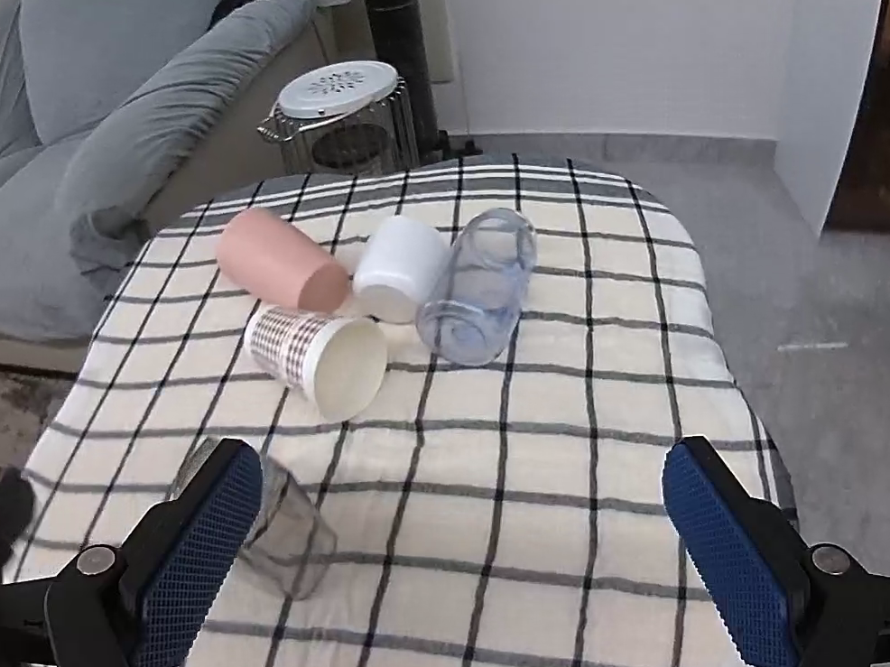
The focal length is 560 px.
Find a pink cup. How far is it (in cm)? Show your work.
Position in the image: (265, 254)
Edges: (261, 299), (303, 233)
Size in pixels = √((303 − 261)² + (299 − 233)²) = 78 px
True size ≈ 6.4 cm
Distance = focal length × true size / size in pixels = 560 × 6.4 / 78 = 45.9 cm
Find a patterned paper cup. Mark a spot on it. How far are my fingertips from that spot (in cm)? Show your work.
Where the fingertips would meet: at (467, 448), depth ≈ 12.9 cm
Patterned paper cup: at (336, 359), depth ≈ 35.8 cm
Ahead = object depth − fingertip depth = 35.8 − 12.9 = 22.9 cm
Right of the fingertips ≈ -8.4 cm
Down from the fingertips ≈ 0.6 cm
Straight-line distance = √(ahead² + right² + down²) = √(22.9² + (-8.4)² + 0.6²) = 24.4 cm
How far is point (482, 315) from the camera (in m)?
0.367
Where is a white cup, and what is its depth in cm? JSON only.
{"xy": [401, 265], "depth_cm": 41.4}
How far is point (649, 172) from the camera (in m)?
1.430
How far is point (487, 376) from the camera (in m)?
0.401
